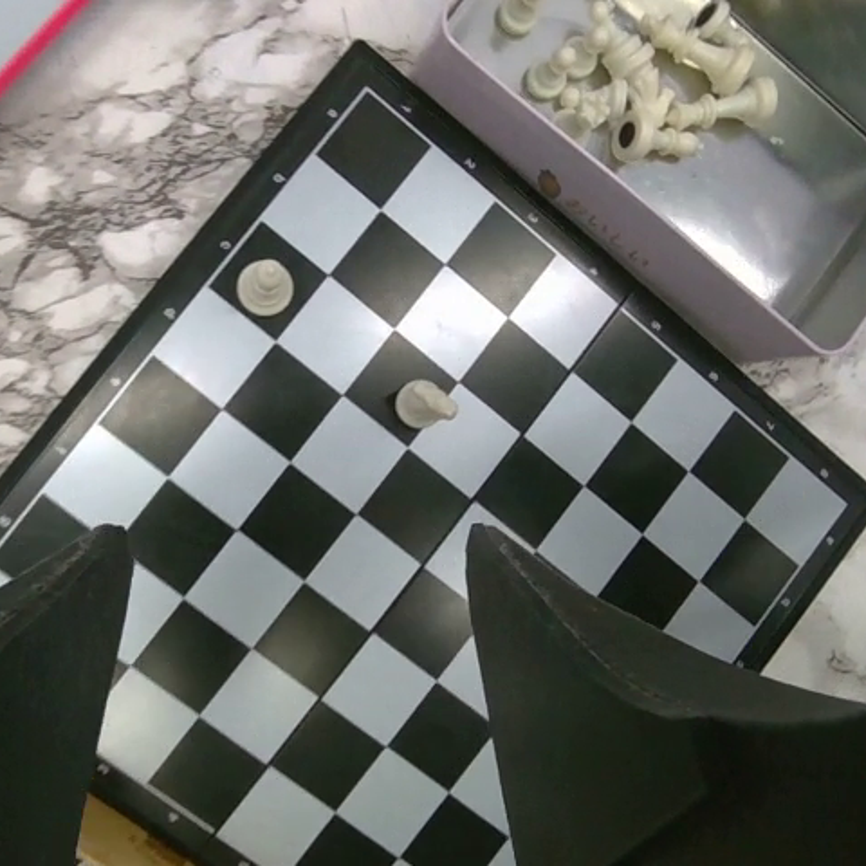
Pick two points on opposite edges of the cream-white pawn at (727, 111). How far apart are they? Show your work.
Physical span: about 3.9 cm
Endpoints: (678, 128), (777, 94)
Apparent span = sqrt((777 - 678)^2 + (128 - 94)^2) = 105 px
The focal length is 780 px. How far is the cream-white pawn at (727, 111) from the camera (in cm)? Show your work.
Distance = focal length * physical span / apparent span = 780 * 3.9 / 105 = 29.0 cm
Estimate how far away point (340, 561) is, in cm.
29.4
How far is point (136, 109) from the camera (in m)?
0.296
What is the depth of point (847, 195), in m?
0.331
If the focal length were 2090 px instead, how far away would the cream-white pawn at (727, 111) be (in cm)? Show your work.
Distance = focal length * physical span / apparent span = 2090 * 3.9 / 105 = 77.6 cm
